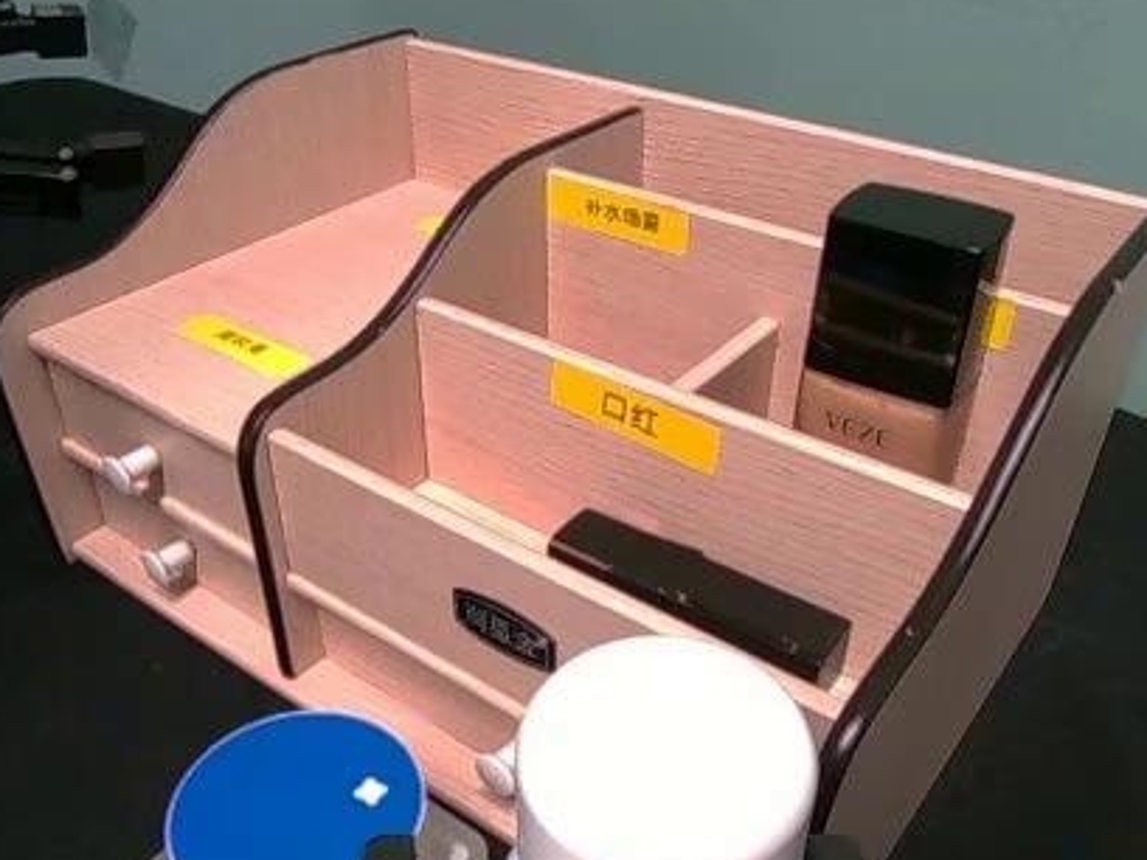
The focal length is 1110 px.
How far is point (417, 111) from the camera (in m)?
0.421
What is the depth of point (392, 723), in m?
0.312
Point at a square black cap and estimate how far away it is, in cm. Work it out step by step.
Pixel: (909, 254)
Endpoints: (876, 385), (928, 193)
Size in the image = sqrt((928 - 876)**2 + (385 - 193)**2) = 199 px
Real size ~ 4.5 cm
Distance = focal length * real size / size in the image = 1110 * 4.5 / 199 = 25.1 cm
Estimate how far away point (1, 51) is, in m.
0.406
